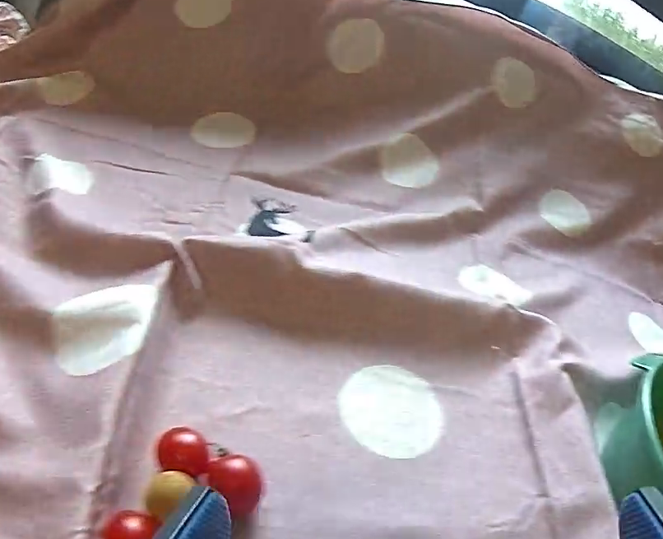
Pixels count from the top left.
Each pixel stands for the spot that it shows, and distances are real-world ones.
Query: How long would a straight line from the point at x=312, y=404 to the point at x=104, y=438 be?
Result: ~0.129 meters
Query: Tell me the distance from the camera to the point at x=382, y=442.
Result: Roughly 0.282 meters from the viewpoint.
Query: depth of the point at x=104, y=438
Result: That's 0.206 meters.
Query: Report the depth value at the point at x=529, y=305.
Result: Estimated at 0.417 meters.
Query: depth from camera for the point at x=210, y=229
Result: Maybe 0.391 meters.
